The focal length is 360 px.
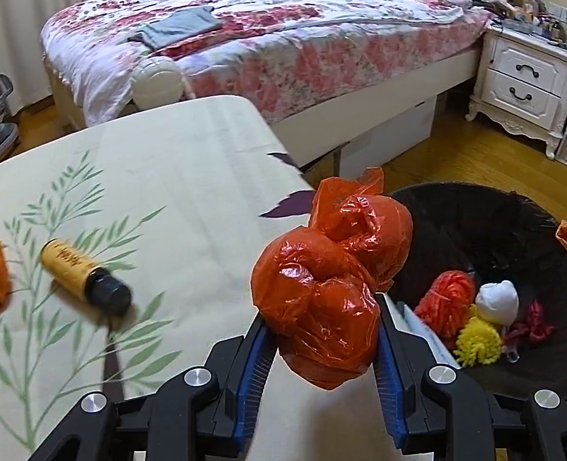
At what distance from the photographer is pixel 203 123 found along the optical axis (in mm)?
338

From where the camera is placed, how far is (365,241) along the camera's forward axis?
11.2cm

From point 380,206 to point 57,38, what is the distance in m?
1.56

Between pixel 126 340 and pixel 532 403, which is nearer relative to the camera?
pixel 532 403

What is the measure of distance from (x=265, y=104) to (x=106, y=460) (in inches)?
29.84

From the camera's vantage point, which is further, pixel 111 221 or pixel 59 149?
pixel 59 149

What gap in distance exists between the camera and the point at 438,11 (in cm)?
109.7

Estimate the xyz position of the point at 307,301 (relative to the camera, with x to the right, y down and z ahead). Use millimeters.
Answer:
(6, 20, 98)

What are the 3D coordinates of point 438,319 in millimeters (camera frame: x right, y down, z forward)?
(153, 91, 321)

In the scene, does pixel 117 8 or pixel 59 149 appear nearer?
pixel 59 149

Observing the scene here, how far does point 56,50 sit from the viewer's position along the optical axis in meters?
0.97

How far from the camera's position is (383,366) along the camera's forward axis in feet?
0.29

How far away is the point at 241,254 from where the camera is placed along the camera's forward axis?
20.9cm

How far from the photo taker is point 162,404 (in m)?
0.07

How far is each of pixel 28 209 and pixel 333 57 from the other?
0.77 metres

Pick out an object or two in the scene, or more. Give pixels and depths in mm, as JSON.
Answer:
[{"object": "black-lined trash bin", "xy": [479, 216], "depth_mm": 363}, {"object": "bed", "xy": [271, 31], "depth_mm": 697}, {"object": "black cap", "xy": [111, 294], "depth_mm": 167}, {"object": "white nightstand", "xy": [528, 83], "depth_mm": 1277}, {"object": "crumpled red plastic bag", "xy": [332, 291], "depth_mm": 98}, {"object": "floral tablecloth", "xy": [116, 192], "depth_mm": 258}]

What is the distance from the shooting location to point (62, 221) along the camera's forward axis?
0.24m

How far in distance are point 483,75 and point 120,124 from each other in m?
1.73
